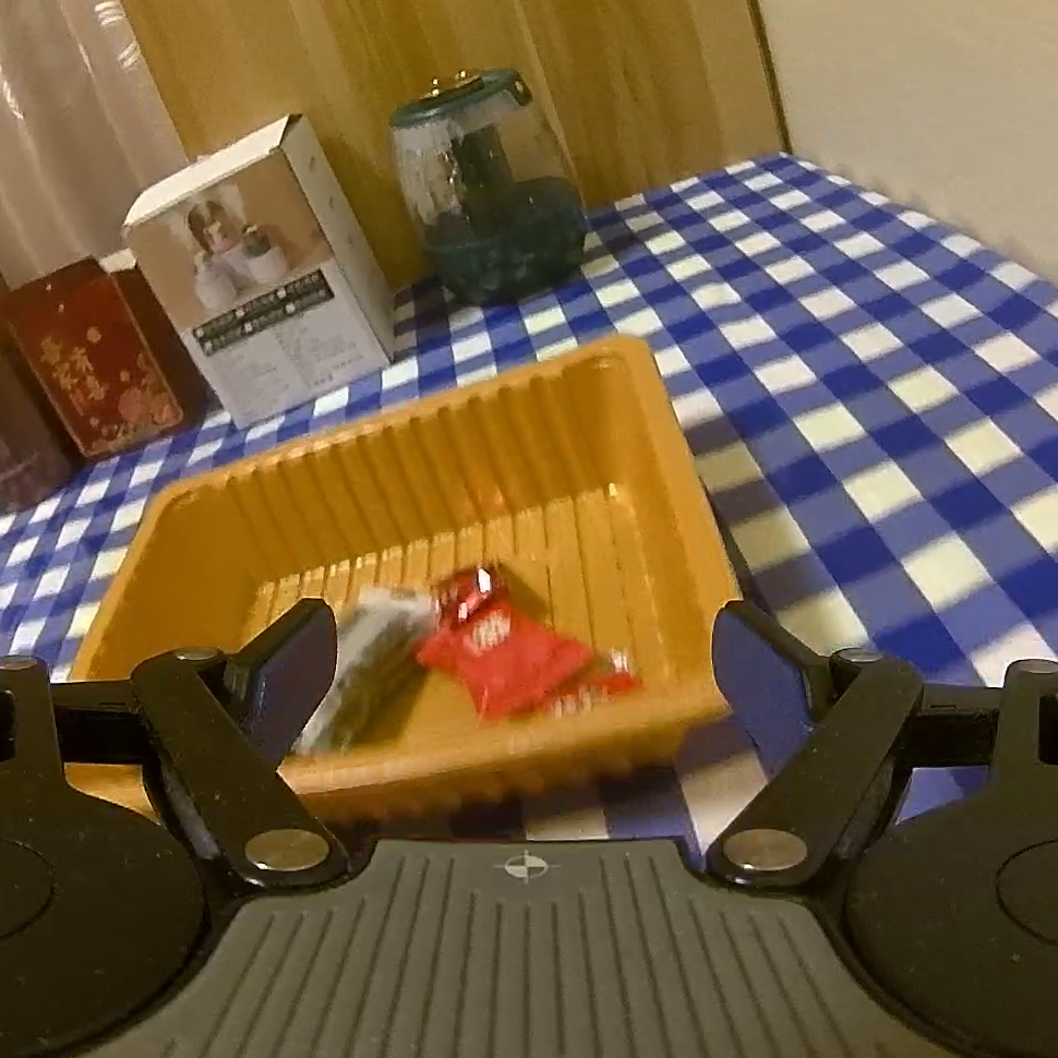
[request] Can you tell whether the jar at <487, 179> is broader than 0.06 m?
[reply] Yes.
